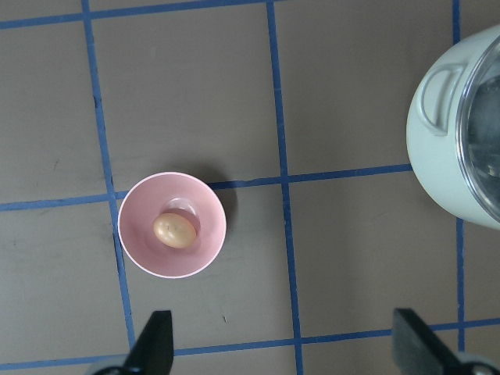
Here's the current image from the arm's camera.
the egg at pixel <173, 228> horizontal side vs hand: Left.
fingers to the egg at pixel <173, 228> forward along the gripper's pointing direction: 12.2 inches.
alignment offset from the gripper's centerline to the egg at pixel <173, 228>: Left 4.6 inches, down 1.1 inches.
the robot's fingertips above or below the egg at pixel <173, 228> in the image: Below.
